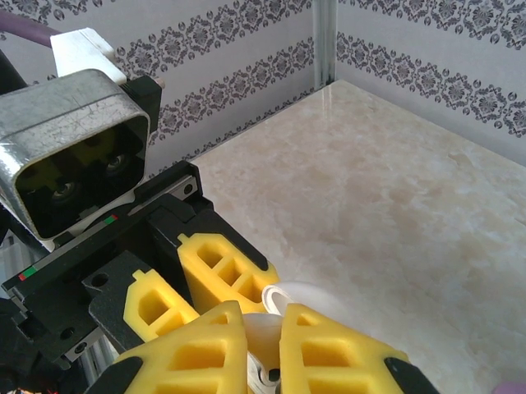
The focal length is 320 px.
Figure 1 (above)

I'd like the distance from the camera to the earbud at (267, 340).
0.093 m.

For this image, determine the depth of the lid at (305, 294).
0.106 m.

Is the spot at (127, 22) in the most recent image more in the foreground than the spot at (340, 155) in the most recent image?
Yes.

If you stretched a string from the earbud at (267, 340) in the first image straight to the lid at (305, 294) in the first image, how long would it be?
0.020 m.

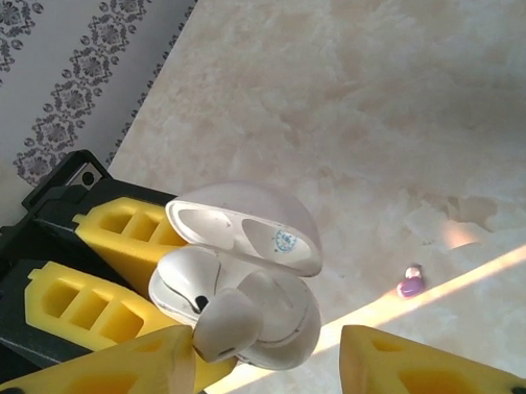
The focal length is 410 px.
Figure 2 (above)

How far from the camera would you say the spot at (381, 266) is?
0.372 m.

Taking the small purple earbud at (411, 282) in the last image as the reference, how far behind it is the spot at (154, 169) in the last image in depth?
0.252 m.

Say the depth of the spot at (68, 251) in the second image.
0.155 m.

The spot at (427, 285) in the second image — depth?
0.346 m.

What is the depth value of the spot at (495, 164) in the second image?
0.345 m.

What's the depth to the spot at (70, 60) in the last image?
0.628 m.

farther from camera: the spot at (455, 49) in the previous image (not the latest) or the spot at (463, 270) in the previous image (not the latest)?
The spot at (455, 49) in the previous image (not the latest).

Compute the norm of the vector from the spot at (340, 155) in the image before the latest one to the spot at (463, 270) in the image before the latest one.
0.294 m.

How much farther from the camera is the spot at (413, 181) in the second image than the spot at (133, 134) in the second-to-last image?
0.279 m.

